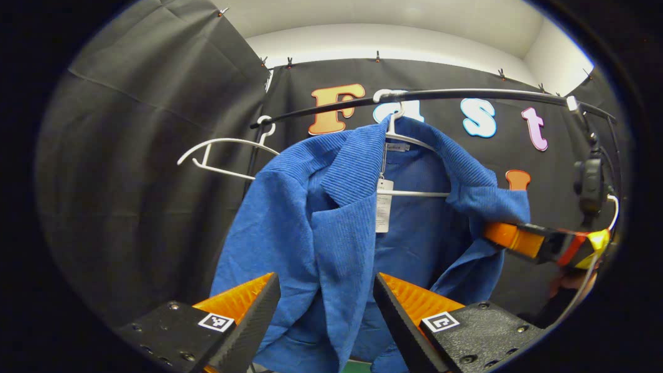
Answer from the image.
* **the blue corduroy jacket located at (331, 226) depth estimate:** 235 mm.
* **lens-to-dark rail located at (467, 93) distance:** 218 mm.
* **camera-nearest of the spot at pixel (364, 140) and the spot at pixel (362, 274):** The spot at pixel (362, 274).
* **farther from viewpoint the spot at pixel (316, 111) vs the spot at pixel (482, 91):** The spot at pixel (316, 111).
* **depth to the spot at pixel (381, 94):** 302 mm.
* **the spot at pixel (399, 99) depth (from camera):** 289 mm.
* **distance between the blue corduroy jacket located at (331, 226) and the dark rail located at (467, 93):** 298 mm.
